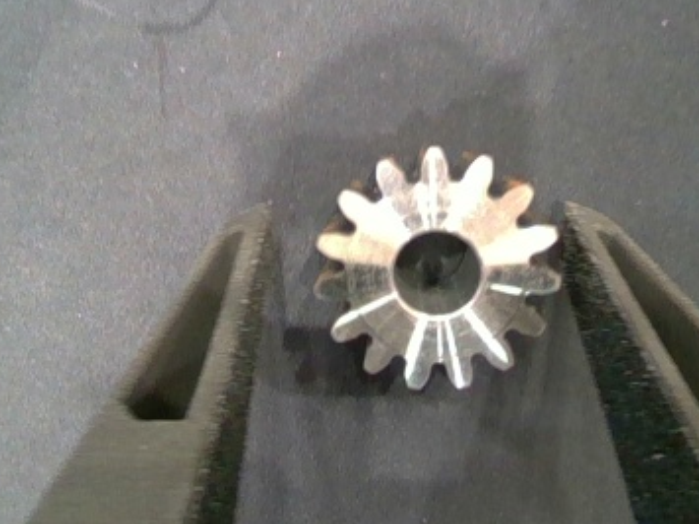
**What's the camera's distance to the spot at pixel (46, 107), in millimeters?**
132 millimeters

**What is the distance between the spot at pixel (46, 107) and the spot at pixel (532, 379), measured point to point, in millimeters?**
117 millimeters

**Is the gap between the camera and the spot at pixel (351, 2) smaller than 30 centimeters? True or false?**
True

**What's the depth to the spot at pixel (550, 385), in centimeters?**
13.7 centimeters

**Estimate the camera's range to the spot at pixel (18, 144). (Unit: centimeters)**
13.4 centimeters

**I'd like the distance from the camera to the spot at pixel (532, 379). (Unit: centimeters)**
13.7 centimeters

